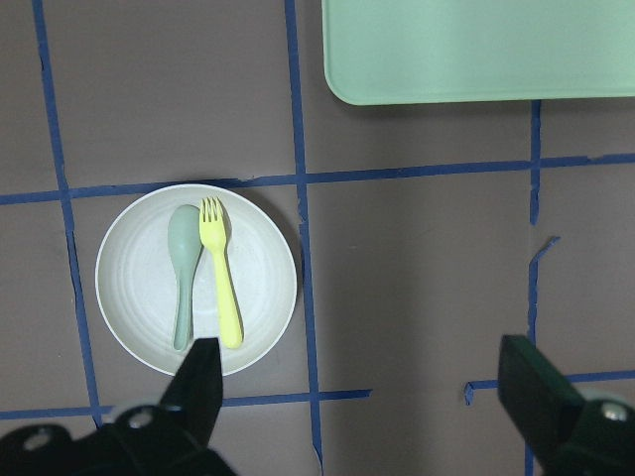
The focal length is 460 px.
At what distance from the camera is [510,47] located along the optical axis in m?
0.444

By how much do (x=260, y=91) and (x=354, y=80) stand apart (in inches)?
3.61

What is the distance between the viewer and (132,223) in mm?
454

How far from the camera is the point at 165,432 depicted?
9.5 cm

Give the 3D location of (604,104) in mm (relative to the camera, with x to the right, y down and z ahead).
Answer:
(276, -131, 458)

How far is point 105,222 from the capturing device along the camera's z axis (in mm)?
470

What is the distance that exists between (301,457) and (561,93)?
0.466m

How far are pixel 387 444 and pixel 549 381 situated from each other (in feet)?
1.456

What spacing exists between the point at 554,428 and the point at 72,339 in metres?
0.500

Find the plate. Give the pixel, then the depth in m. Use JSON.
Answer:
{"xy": [264, 280], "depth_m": 0.478}

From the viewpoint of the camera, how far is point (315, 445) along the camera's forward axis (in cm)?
51.2

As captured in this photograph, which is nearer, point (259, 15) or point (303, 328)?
point (259, 15)

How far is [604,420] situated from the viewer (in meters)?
0.096

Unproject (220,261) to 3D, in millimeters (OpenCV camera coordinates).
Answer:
(-104, 25, 461)

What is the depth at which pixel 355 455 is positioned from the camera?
0.515 m

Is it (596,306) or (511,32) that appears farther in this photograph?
(596,306)

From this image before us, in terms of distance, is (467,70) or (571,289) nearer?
(467,70)

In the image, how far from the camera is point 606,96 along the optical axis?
448 millimetres
